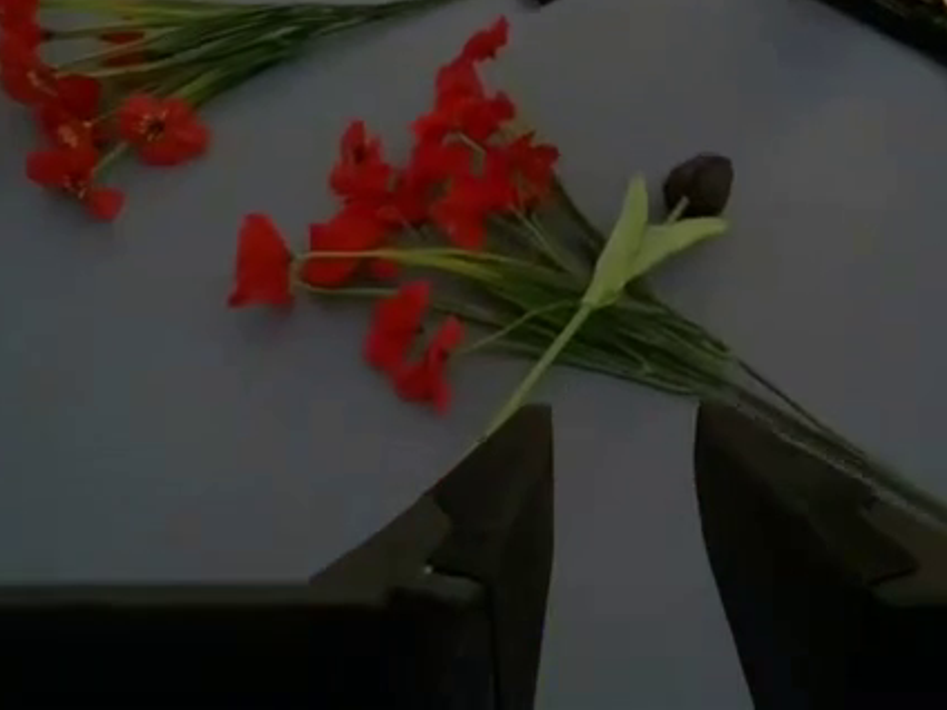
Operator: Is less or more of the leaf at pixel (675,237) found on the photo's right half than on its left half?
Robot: more
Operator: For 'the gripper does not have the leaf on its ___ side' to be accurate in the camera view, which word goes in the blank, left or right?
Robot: left
